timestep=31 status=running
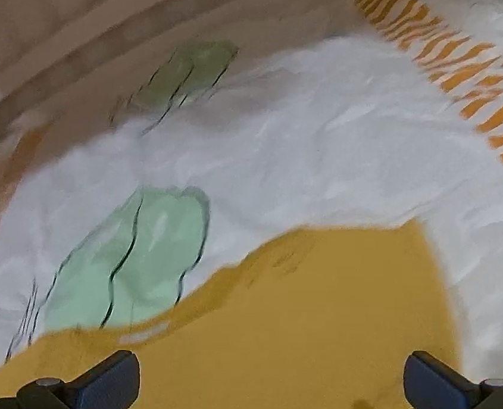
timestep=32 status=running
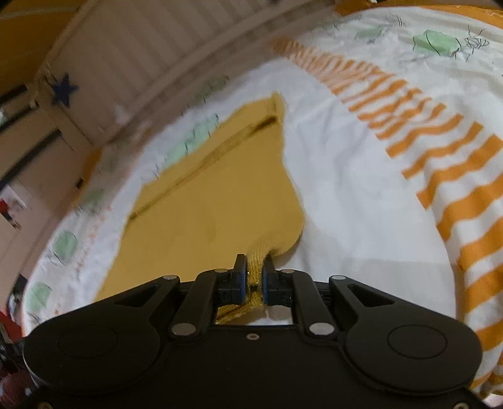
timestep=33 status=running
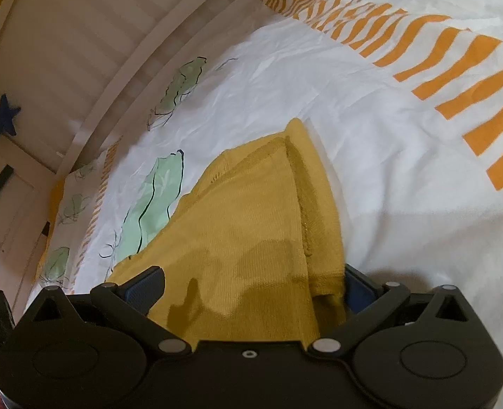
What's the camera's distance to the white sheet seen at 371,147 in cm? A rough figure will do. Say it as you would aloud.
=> fourteen centimetres
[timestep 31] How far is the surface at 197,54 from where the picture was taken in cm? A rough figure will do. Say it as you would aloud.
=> eighty-six centimetres
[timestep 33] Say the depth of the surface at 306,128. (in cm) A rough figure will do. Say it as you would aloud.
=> nineteen centimetres
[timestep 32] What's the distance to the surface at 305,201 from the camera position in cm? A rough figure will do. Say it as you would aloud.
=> twenty centimetres
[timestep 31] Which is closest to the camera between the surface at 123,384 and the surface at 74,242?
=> the surface at 123,384
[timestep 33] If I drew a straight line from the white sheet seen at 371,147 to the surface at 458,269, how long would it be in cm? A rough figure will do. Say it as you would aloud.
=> nine centimetres
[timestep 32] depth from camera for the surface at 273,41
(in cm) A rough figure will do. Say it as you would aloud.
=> eighty-nine centimetres
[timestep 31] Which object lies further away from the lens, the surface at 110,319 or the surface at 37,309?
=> the surface at 37,309
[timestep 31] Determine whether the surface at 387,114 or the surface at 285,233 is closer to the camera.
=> the surface at 285,233
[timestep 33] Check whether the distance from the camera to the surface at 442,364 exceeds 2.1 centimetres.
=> yes
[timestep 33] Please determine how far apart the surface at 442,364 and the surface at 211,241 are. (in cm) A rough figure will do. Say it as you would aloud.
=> seventeen centimetres
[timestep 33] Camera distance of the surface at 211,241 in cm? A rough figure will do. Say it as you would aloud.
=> nineteen centimetres
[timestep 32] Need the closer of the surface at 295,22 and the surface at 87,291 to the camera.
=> the surface at 87,291
